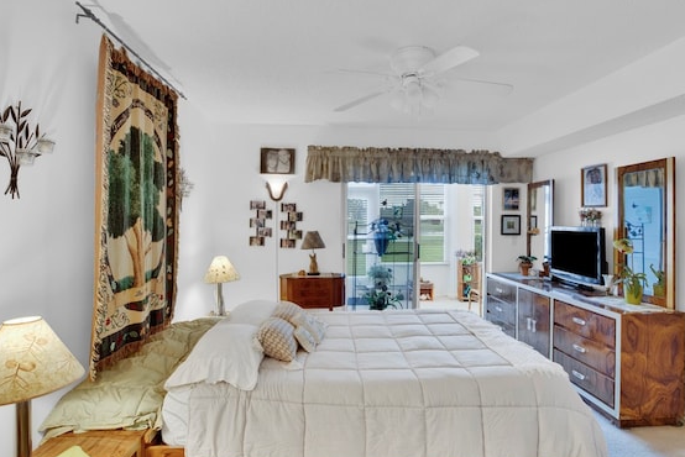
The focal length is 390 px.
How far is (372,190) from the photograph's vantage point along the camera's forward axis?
15.4ft

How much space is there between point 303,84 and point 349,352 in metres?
2.06

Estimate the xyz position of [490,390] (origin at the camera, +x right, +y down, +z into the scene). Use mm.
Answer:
(746, 817, 1971)

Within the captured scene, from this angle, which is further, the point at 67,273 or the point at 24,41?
the point at 67,273

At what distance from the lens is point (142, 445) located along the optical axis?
1.87m

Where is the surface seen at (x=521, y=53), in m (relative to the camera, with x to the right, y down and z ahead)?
(1.16, -1.14, 2.49)

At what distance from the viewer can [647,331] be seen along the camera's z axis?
2790 millimetres

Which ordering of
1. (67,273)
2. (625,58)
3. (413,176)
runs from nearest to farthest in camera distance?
(67,273), (625,58), (413,176)

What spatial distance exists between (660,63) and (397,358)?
8.16 feet

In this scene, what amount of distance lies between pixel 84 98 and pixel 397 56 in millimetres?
1776

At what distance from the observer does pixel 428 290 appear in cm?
682

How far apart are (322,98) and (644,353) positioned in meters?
3.18

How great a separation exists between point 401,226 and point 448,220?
276 cm

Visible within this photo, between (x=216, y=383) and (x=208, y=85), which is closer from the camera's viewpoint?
(x=216, y=383)

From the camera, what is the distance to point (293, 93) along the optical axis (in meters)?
3.31

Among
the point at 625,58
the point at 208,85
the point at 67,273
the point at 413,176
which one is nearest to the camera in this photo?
the point at 67,273

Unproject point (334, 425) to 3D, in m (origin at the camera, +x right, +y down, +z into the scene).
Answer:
(-0.04, 0.96, 1.92)

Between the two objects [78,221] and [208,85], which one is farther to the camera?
[208,85]

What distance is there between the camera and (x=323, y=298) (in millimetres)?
4138

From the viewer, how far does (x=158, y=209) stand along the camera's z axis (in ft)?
8.67

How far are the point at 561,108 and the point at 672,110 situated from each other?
0.86 meters

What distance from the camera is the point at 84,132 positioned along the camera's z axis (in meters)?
2.07

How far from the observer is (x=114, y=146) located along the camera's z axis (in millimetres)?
2108
